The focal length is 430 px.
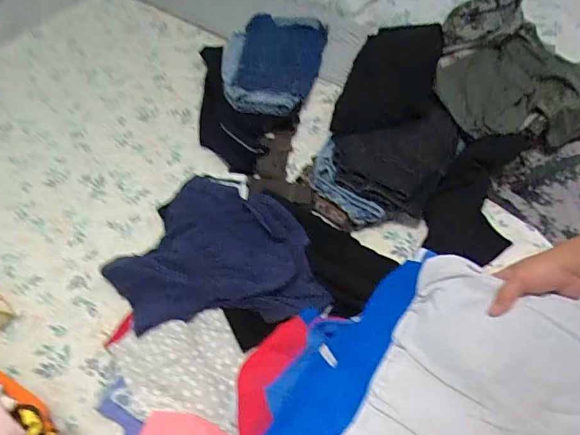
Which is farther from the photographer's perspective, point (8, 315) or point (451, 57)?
point (451, 57)

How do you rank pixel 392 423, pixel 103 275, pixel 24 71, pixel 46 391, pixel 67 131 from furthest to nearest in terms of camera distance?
1. pixel 24 71
2. pixel 67 131
3. pixel 103 275
4. pixel 46 391
5. pixel 392 423

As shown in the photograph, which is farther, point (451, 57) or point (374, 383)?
point (451, 57)

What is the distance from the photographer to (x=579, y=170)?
90.3cm

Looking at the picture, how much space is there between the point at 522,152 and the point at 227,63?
747 mm

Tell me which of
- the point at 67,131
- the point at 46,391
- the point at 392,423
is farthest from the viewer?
the point at 67,131

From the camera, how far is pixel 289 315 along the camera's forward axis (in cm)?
74.6

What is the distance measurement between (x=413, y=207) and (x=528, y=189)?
0.837 feet

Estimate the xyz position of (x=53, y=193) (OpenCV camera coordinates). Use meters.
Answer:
(-0.551, -0.056, 0.987)

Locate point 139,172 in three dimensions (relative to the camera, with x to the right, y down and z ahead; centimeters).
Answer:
(-36.3, -11.0, 103.0)

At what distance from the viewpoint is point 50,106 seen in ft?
3.84

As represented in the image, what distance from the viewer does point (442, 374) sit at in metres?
0.56

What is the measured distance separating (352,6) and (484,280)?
3.085 feet

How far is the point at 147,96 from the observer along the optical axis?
3.868ft

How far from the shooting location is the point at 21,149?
3.554 feet

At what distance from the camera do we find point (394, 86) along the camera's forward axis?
3.679ft

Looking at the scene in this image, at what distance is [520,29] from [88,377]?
122.7cm

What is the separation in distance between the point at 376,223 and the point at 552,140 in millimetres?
401

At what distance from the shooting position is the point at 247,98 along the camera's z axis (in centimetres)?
106.8

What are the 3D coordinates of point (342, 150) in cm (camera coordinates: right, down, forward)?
(10.7, -13.8, 89.4)

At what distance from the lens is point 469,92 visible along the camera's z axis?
103.8 centimetres

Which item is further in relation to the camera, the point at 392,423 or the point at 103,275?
the point at 103,275

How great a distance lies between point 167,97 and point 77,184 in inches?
13.44
